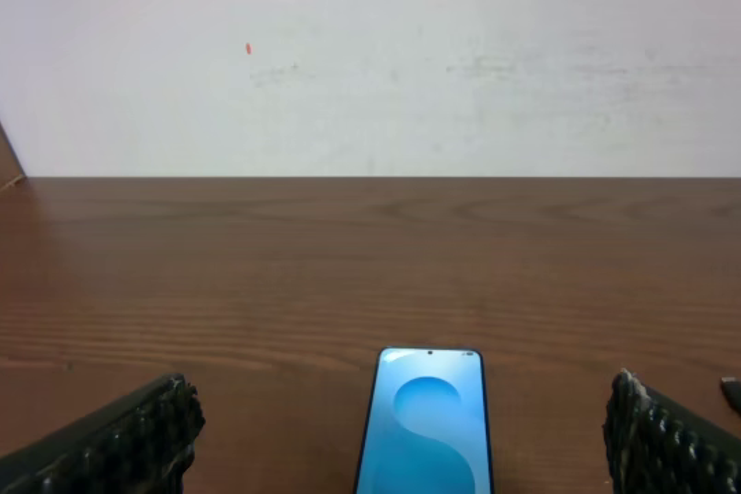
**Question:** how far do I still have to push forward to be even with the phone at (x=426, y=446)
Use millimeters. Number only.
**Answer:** 109

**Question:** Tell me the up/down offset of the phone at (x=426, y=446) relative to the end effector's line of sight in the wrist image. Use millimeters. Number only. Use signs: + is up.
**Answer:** -144

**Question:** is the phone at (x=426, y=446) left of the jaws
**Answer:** no

